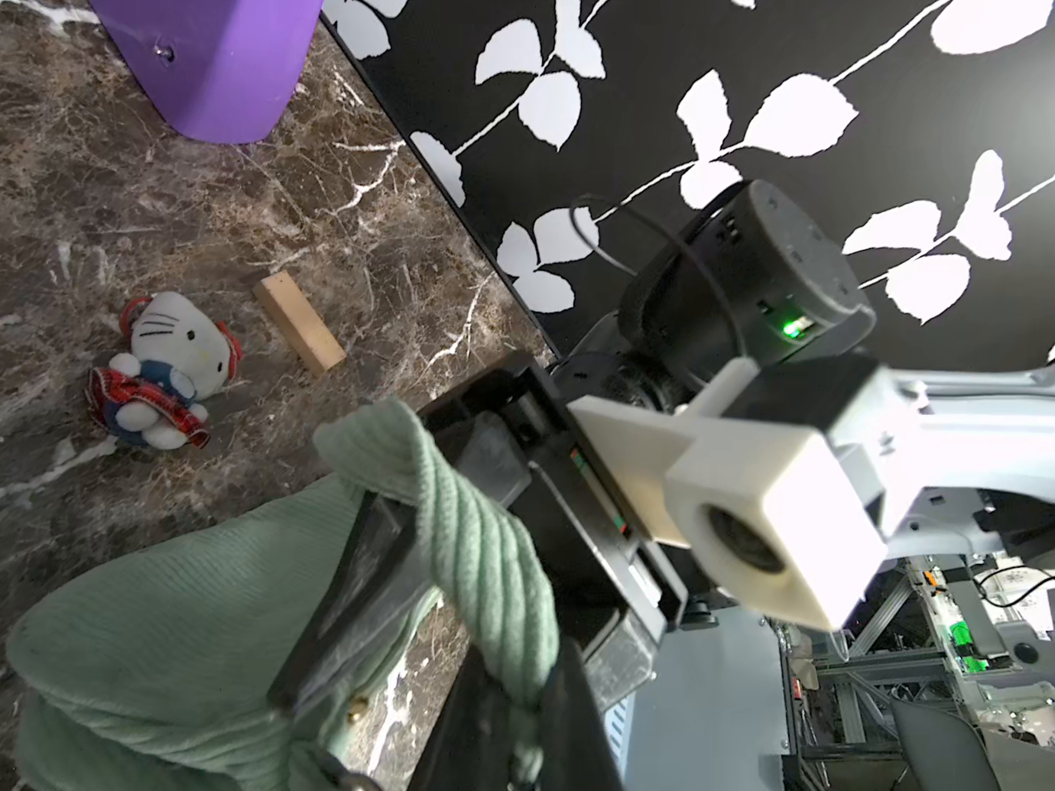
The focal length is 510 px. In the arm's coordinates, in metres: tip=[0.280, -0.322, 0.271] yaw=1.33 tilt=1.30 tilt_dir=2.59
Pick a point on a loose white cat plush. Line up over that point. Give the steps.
Loose white cat plush: at (162, 371)
Where the gripper would land: (346, 702)
Error right in the picture ~ -0.054 m
Error up in the picture ~ 0.153 m
Picture right, in the arm's axes = (cos(yaw), sin(yaw)) = (cos(1.33), sin(1.33)) = (0.238, 0.971)
Picture up, in the arm's axes = (-sin(yaw), cos(yaw)) = (-0.971, 0.238)
Move = error right * picture right + error up * picture up = -0.054 * (0.238, 0.971) + 0.153 * (-0.971, 0.238) = (-0.161, -0.016) m
Goal = tip + move = (0.280, -0.322) + (-0.161, -0.016) = (0.119, -0.338) m
Distance to move = sqrt((-0.161)**2 + (-0.016)**2) = 0.162 m
Lined up already (within 0.02 m)? 0.162 >= 0.02, so no
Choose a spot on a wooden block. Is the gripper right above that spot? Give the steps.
Wooden block: at (297, 323)
Where the gripper would land: (346, 702)
Error right in the picture ~ 0.007 m, after correcting for the viewing angle (in raw pixels, the point is left of the landing spot)
Error up in the picture ~ 0.244 m
Picture right, in the arm's axes = (cos(yaw), sin(yaw)) = (cos(1.33), sin(1.33)) = (0.238, 0.971)
Picture up, in the arm's axes = (-sin(yaw), cos(yaw)) = (-0.971, 0.238)
Move = error right * picture right + error up * picture up = 0.007 * (0.238, 0.971) + 0.244 * (-0.971, 0.238) = (-0.235, 0.065) m
Goal = tip + move = (0.280, -0.322) + (-0.235, 0.065) = (0.045, -0.257) m
Distance to move = sqrt((-0.235)**2 + 0.065**2) = 0.244 m
Lined up (within 0.02 m)? 0.244 >= 0.02, so no
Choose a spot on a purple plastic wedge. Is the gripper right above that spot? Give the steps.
Purple plastic wedge: at (219, 28)
Where the gripper would land: (346, 702)
Error right in the picture ~ -0.122 m
Error up in the picture ~ 0.352 m
Picture right, in the arm's axes = (cos(yaw), sin(yaw)) = (cos(1.33), sin(1.33)) = (0.238, 0.971)
Picture up, in the arm's axes = (-sin(yaw), cos(yaw)) = (-0.971, 0.238)
Move = error right * picture right + error up * picture up = -0.122 * (0.238, 0.971) + 0.352 * (-0.971, 0.238) = (-0.371, -0.035) m
Goal = tip + move = (0.280, -0.322) + (-0.371, -0.035) = (-0.091, -0.357) m
Distance to move = sqrt((-0.371)**2 + (-0.035)**2) = 0.373 m
Lined up (within 0.02 m)? 0.373 >= 0.02, so no
